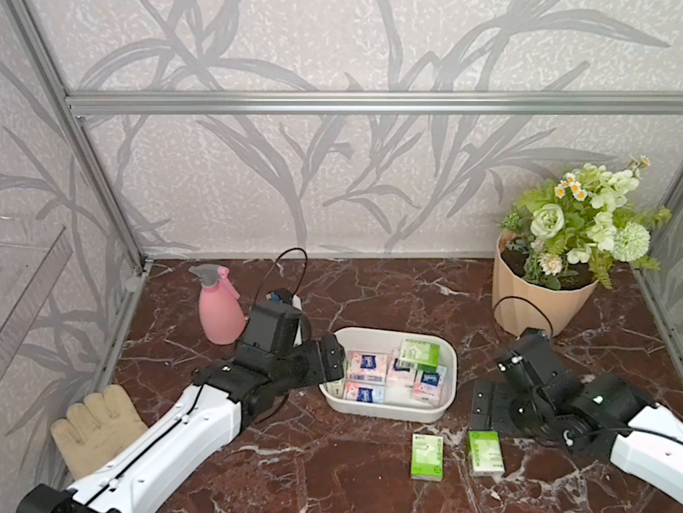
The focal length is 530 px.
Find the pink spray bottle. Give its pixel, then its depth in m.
(222, 320), 1.047 m
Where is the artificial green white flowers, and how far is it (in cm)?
(562, 224), 89.7 cm
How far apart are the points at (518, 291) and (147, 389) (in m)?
0.72
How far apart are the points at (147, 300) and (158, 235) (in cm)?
16.3
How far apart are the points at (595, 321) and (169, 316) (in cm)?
89.8
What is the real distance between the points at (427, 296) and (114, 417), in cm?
66.1
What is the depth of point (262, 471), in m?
0.91
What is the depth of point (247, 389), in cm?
59.1
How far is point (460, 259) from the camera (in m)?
1.24
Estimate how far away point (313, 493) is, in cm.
88.6
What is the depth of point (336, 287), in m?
1.18
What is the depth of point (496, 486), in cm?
89.2
